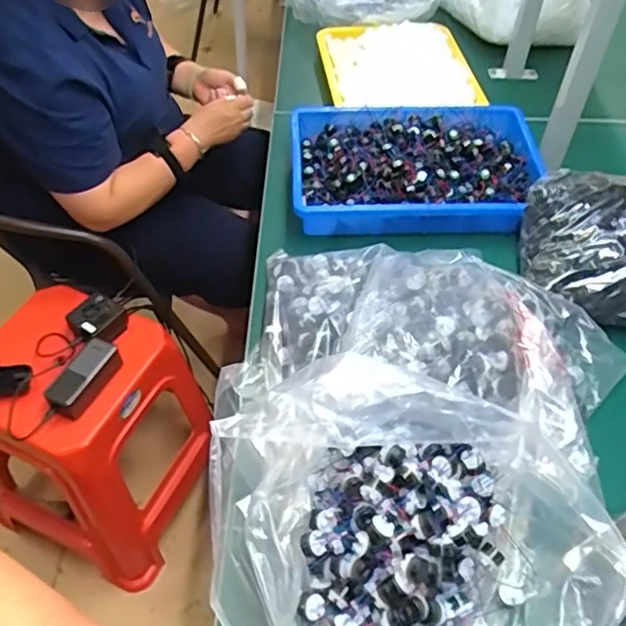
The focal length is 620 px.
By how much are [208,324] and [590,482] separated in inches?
51.19

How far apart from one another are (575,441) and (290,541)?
288mm

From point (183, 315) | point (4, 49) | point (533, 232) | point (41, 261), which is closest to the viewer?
point (533, 232)

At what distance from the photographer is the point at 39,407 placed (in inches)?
40.19

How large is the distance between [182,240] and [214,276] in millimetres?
144

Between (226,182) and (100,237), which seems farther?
(226,182)

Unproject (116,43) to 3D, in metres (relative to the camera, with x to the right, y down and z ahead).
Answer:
(-0.356, -0.487, 1.121)

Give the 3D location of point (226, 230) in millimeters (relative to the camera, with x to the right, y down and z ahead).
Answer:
(-170, -161, 1216)

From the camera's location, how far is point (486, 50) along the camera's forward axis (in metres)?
1.28

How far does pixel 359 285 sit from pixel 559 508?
1.029 feet

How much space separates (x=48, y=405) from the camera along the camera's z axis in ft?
3.33

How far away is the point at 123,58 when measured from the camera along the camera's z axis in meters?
1.12

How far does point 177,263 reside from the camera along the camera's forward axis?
124.7 centimetres

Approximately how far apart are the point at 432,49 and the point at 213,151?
478 millimetres

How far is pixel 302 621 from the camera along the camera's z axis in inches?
21.60

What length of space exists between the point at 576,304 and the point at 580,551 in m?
0.29

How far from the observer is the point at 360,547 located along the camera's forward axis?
552mm

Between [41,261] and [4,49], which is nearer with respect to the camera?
[4,49]

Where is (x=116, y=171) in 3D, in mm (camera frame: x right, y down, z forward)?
(-338, -243, 1064)

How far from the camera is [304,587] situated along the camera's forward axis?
55.8cm

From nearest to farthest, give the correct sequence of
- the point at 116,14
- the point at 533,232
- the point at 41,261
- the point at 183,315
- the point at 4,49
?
the point at 533,232 → the point at 4,49 → the point at 116,14 → the point at 41,261 → the point at 183,315

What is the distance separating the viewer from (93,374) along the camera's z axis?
39.97 inches

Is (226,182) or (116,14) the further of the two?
(226,182)
